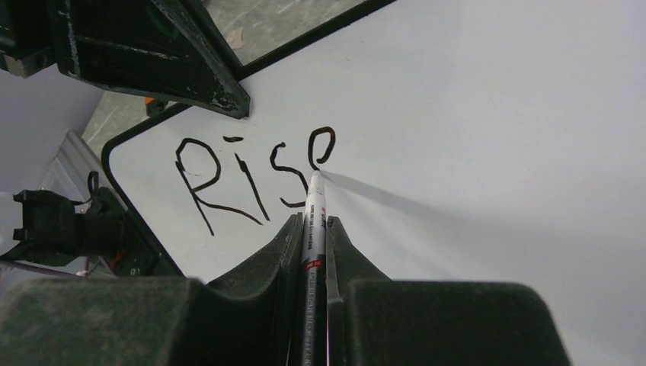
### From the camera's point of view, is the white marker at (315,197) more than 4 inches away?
Yes.

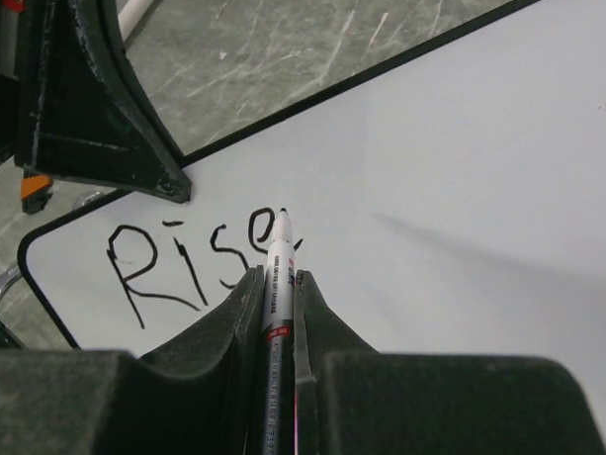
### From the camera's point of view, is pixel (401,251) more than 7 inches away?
Yes.

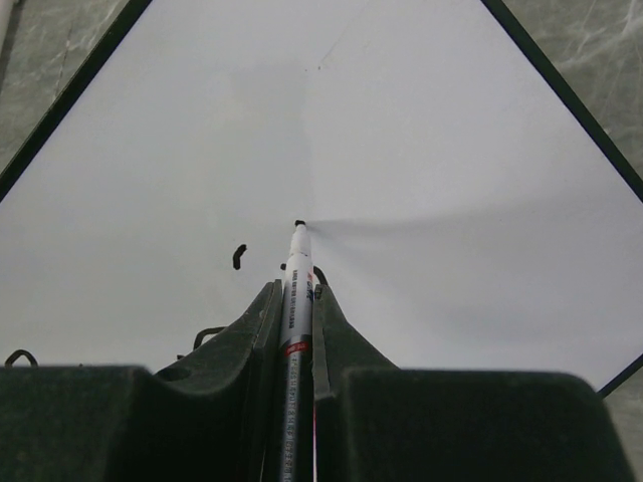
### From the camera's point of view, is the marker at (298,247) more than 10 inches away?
No.

